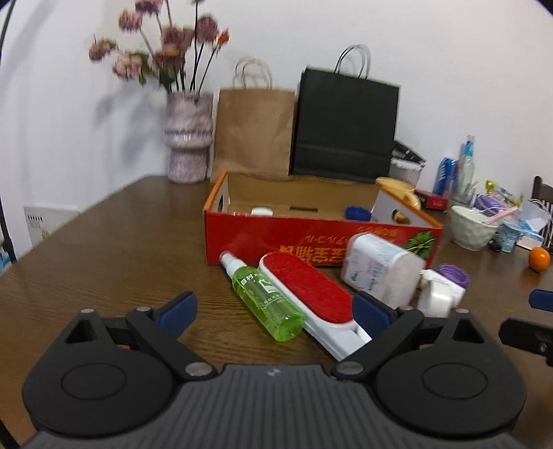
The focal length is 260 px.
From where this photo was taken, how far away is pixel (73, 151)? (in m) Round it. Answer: about 0.70 m
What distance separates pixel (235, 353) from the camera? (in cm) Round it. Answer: about 20 cm
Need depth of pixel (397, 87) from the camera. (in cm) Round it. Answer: about 54 cm
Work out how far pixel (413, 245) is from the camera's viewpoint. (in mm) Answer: about 324 mm
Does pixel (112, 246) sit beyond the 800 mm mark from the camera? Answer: no
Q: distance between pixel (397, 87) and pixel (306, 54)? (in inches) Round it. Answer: about 11 in
